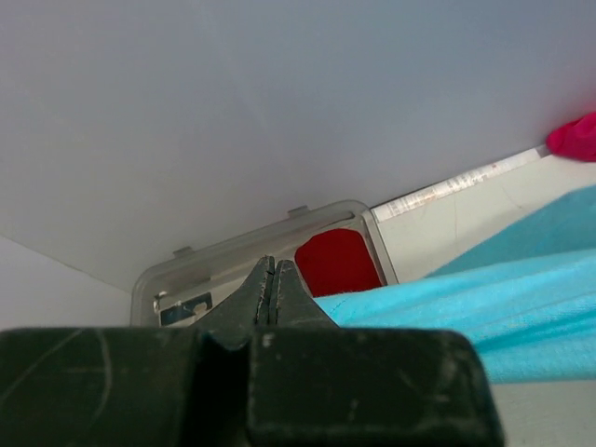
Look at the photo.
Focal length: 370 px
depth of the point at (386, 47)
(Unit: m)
0.394 metres
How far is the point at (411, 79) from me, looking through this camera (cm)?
43.6 centimetres
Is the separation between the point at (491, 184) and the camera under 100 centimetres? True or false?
True
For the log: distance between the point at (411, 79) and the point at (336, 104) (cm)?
9.4 centimetres
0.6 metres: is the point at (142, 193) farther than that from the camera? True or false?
False
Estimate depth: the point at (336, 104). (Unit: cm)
44.0 centimetres
